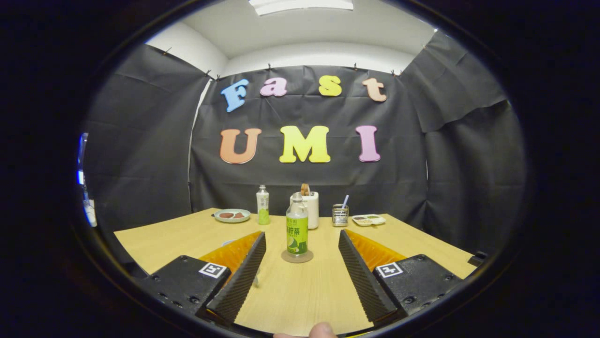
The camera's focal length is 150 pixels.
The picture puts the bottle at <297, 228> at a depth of 15 inches.
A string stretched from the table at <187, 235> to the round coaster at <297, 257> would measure 17 inches.
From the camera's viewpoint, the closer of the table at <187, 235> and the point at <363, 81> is the table at <187, 235>.
